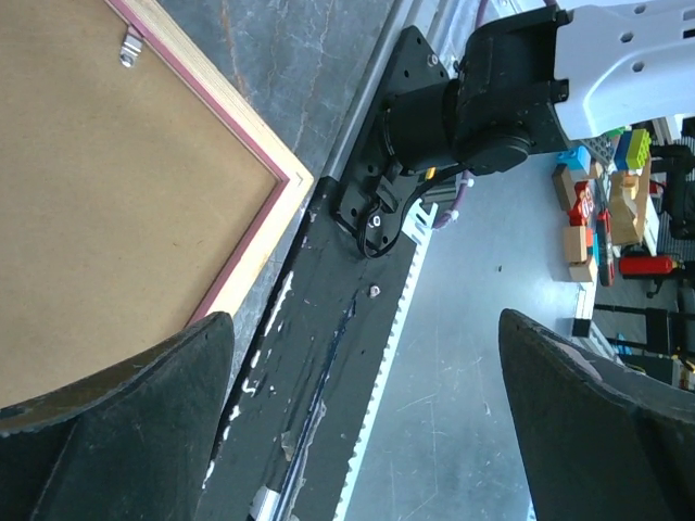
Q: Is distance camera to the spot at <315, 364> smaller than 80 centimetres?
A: Yep
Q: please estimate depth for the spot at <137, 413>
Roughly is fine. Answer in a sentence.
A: In camera coordinates, the spot at <137, 413> has a depth of 9 centimetres.
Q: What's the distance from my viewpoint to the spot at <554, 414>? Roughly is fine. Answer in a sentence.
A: The estimated depth of the spot at <554, 414> from the camera is 10 centimetres.
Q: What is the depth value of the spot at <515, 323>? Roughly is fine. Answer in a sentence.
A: The spot at <515, 323> lies at roughly 13 centimetres from the camera.
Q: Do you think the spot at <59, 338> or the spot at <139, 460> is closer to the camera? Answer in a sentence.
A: Comparing the spot at <59, 338> and the spot at <139, 460>, the smaller distance from the camera belongs to the spot at <139, 460>.
